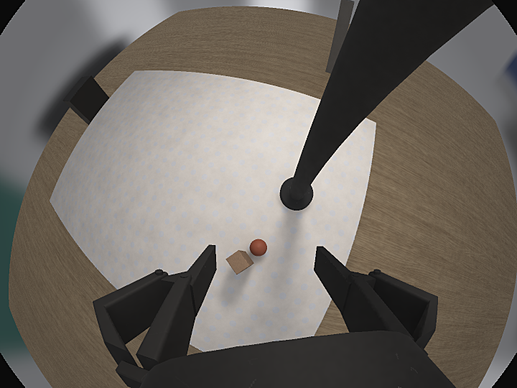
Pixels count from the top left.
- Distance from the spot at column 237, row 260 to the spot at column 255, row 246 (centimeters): 8.6
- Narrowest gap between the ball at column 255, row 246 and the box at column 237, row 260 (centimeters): 1.1
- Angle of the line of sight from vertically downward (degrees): 19
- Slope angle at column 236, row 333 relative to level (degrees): 0
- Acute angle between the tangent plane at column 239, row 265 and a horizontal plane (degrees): 0
